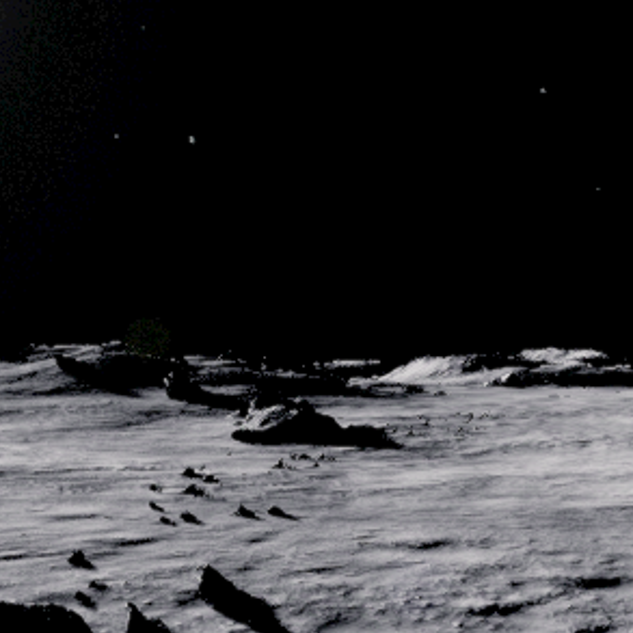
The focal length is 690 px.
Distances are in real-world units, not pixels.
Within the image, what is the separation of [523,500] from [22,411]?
51957 mm

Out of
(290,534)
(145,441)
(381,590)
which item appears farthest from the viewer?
(145,441)

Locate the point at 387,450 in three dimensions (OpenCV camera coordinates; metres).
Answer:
(3.25, 6.41, 31.81)

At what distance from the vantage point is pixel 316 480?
68.4ft

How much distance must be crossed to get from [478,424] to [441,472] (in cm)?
2105

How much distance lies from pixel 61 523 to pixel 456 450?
68.5 ft

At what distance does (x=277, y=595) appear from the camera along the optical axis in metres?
9.20

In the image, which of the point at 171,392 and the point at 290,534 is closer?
the point at 290,534

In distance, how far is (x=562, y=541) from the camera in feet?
41.8

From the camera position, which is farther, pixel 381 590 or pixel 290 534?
pixel 290 534

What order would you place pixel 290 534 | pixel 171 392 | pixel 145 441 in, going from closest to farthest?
pixel 290 534, pixel 145 441, pixel 171 392

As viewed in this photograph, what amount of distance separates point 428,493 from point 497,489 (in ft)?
6.81

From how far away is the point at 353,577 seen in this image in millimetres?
10138

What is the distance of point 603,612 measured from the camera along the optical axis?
8.68 metres

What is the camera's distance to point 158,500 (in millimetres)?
16920

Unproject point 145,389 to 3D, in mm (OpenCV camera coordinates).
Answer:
(-19160, 8579, 75683)

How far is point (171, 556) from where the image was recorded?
11.3 meters

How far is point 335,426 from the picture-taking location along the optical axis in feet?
123

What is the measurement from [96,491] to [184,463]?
758cm

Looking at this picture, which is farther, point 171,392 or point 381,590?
point 171,392

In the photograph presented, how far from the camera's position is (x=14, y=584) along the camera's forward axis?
9484 millimetres

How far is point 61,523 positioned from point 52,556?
9.42ft

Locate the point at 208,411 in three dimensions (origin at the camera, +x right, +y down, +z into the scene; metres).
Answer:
(-9.44, 8.54, 58.80)
